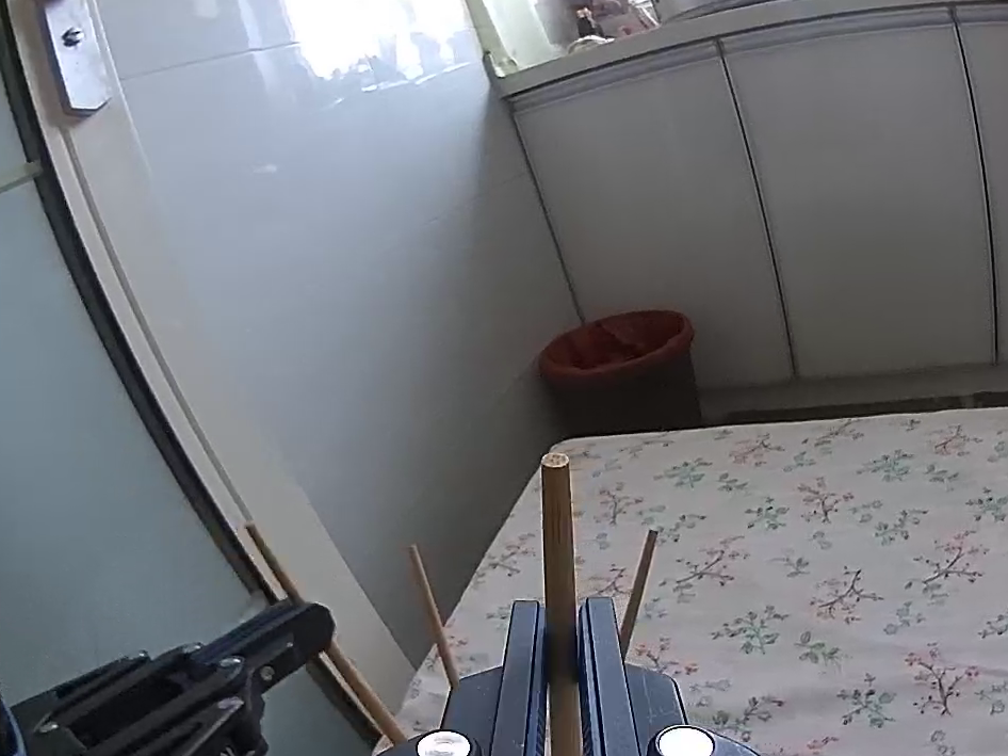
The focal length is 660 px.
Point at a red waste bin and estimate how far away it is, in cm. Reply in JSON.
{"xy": [617, 372], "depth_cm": 97.8}
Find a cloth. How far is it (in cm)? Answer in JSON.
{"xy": [943, 604], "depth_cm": 41.3}
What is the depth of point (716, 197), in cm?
104.8
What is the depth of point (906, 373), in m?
1.097
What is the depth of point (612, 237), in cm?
116.1
